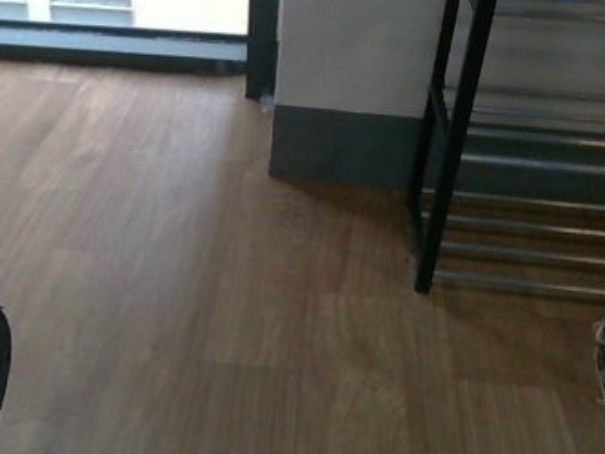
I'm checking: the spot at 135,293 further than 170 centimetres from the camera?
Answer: no
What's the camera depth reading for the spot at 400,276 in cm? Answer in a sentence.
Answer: From the lens, the spot at 400,276 is about 89.3 centimetres away.
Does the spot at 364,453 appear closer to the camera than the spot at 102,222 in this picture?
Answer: yes
